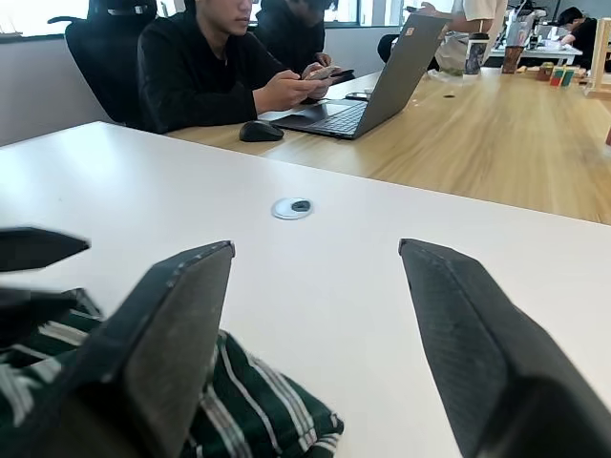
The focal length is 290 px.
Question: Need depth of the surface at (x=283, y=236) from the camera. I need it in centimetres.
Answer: 33 centimetres

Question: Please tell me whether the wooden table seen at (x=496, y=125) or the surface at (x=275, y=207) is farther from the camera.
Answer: the wooden table seen at (x=496, y=125)

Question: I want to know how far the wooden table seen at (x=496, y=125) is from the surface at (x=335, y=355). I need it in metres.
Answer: 0.73 metres

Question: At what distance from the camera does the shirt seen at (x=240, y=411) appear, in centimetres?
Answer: 17 centimetres

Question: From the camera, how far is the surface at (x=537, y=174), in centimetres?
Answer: 46 centimetres

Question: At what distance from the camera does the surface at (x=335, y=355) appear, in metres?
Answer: 0.21 metres

